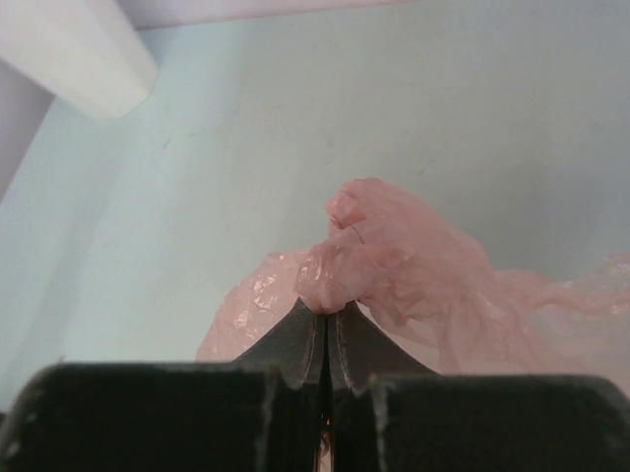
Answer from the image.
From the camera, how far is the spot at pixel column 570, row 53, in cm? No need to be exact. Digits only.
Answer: 53
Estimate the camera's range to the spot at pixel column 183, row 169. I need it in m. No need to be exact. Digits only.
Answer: 0.66
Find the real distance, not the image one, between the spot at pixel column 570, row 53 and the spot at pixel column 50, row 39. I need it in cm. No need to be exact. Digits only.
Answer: 70
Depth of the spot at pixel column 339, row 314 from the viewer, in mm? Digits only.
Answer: 104
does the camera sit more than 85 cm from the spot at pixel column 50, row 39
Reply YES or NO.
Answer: NO.
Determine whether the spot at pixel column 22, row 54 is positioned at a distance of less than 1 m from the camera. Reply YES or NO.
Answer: YES.
